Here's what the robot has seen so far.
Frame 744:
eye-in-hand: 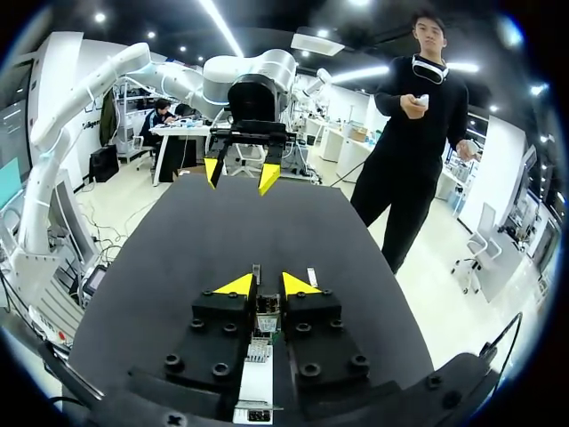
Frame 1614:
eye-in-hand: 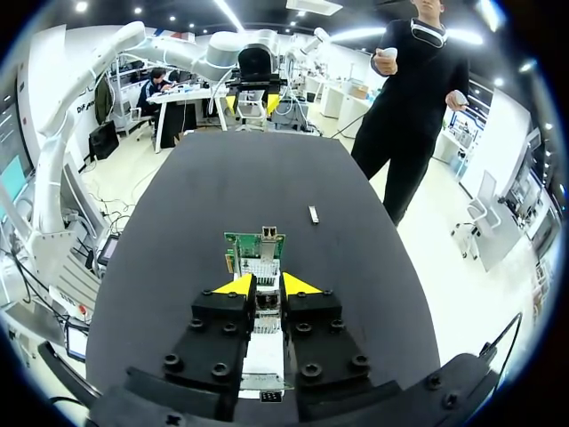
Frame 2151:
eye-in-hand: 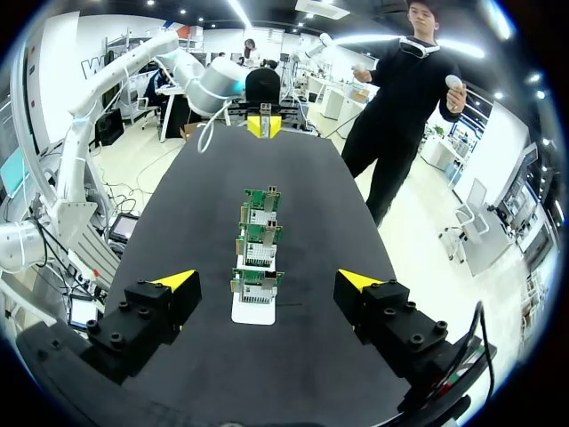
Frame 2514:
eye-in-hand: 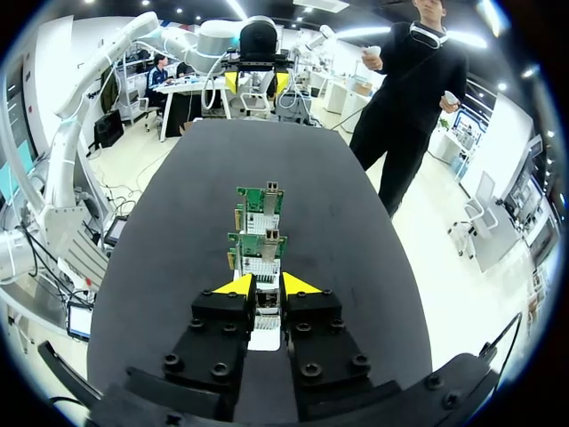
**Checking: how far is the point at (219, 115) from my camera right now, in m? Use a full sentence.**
Measured from the camera, the point at (219, 115) is 2.69 m away.

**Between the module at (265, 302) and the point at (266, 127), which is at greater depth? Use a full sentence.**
Comparing how far the module at (265, 302) and the point at (266, 127) are from the camera, the farther is the point at (266, 127).

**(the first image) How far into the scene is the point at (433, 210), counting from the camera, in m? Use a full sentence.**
The point at (433, 210) appears at a camera distance of 2.62 m.

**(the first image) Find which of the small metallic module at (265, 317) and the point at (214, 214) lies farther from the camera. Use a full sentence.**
Of the small metallic module at (265, 317) and the point at (214, 214), the camera is farther from the point at (214, 214).

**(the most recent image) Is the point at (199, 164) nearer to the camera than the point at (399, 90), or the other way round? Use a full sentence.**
Between the point at (399, 90) and the point at (199, 164), the one more in the foreground is the point at (199, 164).

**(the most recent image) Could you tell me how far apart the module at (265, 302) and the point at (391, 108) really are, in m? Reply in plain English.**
Straight-line distance, the module at (265, 302) to the point at (391, 108): 1.00 m.

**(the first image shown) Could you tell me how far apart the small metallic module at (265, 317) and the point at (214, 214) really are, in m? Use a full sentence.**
The actual distance between the small metallic module at (265, 317) and the point at (214, 214) is close to 0.44 m.

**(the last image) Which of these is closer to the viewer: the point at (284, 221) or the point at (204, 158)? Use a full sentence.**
Measured from the camera, the closer of the point at (284, 221) and the point at (204, 158) is the point at (284, 221).

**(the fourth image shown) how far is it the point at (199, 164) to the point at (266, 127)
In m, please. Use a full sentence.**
The actual distance between the point at (199, 164) and the point at (266, 127) is close to 0.34 m.

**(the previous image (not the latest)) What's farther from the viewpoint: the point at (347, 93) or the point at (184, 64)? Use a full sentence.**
Comparing how far the point at (347, 93) and the point at (184, 64) are from the camera, the farther is the point at (347, 93).

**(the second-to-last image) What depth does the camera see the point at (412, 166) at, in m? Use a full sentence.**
The point at (412, 166) appears at a camera distance of 2.84 m.

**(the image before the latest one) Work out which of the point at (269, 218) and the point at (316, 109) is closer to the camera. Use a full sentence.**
Comparing the point at (269, 218) and the point at (316, 109), the smaller distance from the camera belongs to the point at (269, 218).

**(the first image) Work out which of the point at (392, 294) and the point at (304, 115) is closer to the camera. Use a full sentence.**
In the comparison between the point at (392, 294) and the point at (304, 115), the closer to the camera is the point at (392, 294).

